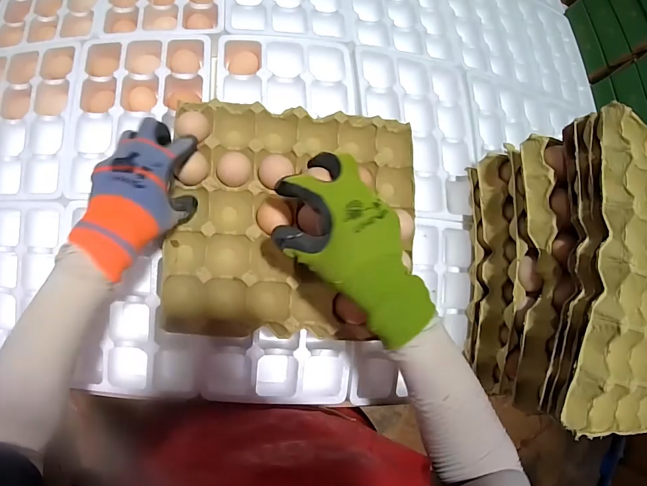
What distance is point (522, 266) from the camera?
43.1 cm

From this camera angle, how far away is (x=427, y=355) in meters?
0.32

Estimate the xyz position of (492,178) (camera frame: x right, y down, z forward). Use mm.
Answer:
(228, -84, 500)

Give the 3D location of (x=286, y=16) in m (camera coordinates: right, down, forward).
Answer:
(-0.032, -0.327, 0.527)

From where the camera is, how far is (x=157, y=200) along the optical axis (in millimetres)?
343

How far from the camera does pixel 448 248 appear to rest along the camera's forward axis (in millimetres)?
613

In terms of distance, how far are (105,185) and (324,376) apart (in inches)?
13.35

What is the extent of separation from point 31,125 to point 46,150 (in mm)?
47

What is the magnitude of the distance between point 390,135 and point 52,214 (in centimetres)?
44.1

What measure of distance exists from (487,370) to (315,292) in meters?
0.25

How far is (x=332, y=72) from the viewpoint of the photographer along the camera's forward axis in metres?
0.53

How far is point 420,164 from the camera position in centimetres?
54.9

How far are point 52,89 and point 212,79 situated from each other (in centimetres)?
22.5

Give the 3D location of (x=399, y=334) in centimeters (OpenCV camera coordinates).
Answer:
(6.5, 7.3, 32.6)

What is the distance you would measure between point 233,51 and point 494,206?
41.3 centimetres

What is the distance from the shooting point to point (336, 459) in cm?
28.1

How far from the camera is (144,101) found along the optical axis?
490 millimetres

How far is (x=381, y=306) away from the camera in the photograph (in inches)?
12.77
